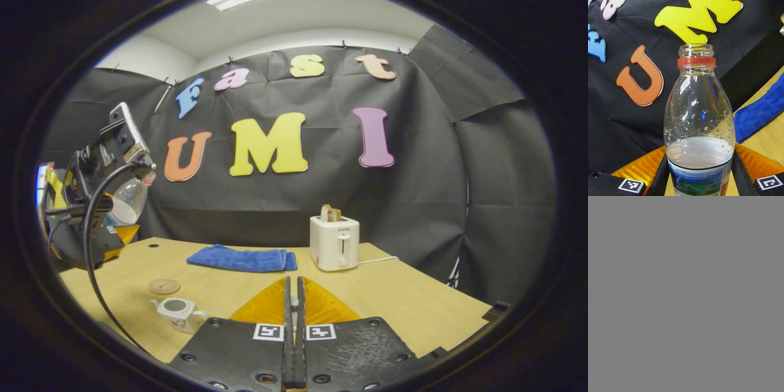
The towel seen at (773, 101) is at a depth of 372 mm.
Looking at point (617, 54) and point (674, 67), what sits nearer the lens is point (674, 67).
Depth comparison of point (728, 44) and point (674, 146): the farther is point (728, 44).
Measured from the camera, the closer of point (669, 150) and point (627, 135) is point (669, 150).
The distance from the camera to point (735, 161) is 105 mm.
From the towel seen at (773, 101) to point (617, 54) it is 781 mm.
The real-world distance between point (669, 150) and point (674, 67) is approximately 543 mm.
